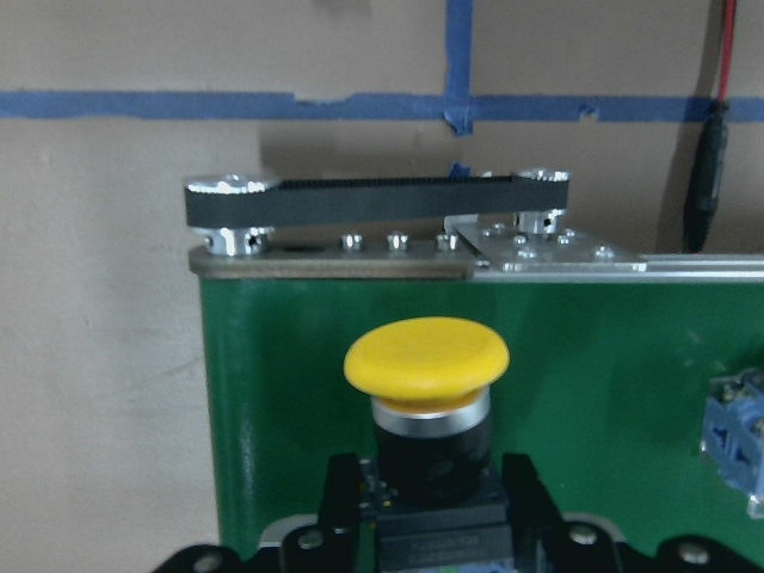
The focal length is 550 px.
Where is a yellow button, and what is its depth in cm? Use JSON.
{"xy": [436, 358], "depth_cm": 13.2}
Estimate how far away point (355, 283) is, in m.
0.157
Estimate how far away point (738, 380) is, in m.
0.177
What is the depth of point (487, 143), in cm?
22.0
